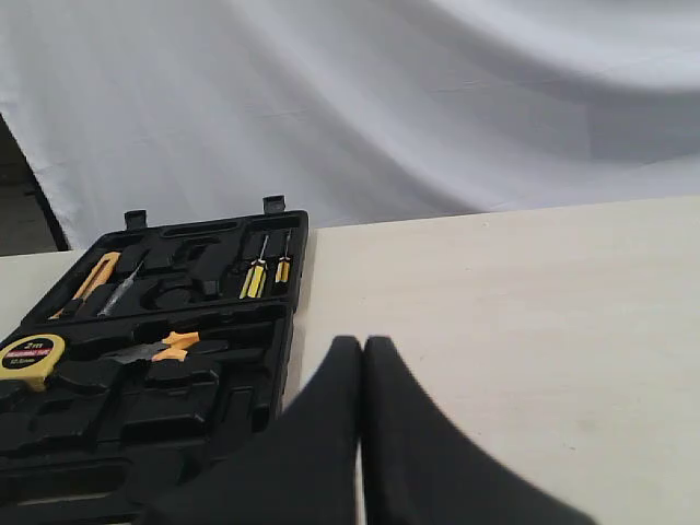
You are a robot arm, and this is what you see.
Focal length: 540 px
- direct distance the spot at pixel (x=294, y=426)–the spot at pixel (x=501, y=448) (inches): 12.9
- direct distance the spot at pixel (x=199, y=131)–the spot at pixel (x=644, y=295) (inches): 37.9
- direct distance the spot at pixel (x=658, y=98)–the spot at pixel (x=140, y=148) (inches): 42.1
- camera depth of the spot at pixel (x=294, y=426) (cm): 7.8
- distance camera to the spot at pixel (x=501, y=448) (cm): 36.5
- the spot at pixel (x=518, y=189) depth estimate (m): 1.156
